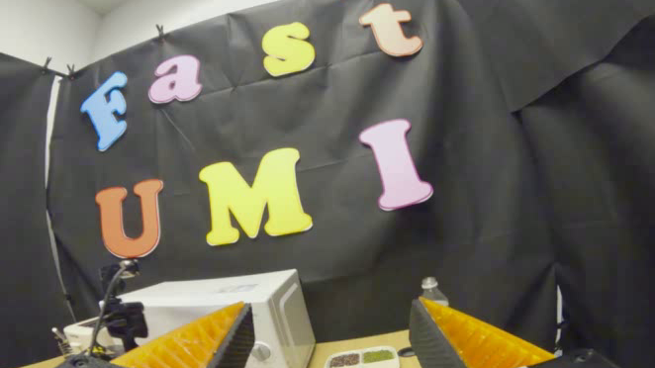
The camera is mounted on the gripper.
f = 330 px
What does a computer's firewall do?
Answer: It filters network traffic to block unwanted connections.
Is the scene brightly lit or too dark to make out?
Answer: Fairly well lit
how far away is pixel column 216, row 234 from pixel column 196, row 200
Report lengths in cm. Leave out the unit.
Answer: 14.8
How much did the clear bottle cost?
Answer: I can't tell the bottle's price from a photo.
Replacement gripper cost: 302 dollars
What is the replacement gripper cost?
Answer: 302 dollars
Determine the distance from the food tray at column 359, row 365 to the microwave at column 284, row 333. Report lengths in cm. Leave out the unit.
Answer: 19.6
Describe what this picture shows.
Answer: Two orange gripper fingers point toward a table with a white appliance, a small divided tray and a bottle, in front of a black sheet with colorful letters on it.
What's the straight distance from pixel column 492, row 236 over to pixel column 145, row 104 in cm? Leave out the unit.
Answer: 132.3
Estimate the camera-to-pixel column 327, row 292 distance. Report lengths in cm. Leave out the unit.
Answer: 87.7
